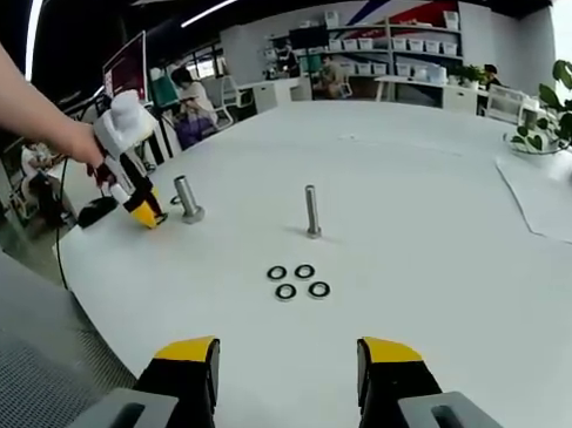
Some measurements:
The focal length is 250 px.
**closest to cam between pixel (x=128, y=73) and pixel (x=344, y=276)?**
pixel (x=344, y=276)

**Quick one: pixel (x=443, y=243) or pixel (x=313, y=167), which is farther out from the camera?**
pixel (x=313, y=167)

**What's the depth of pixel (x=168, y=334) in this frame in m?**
0.191 m

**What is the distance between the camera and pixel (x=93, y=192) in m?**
1.576 m

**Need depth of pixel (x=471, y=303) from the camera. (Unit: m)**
0.167 m

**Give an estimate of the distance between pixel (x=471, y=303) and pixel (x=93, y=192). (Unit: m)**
2.251 m

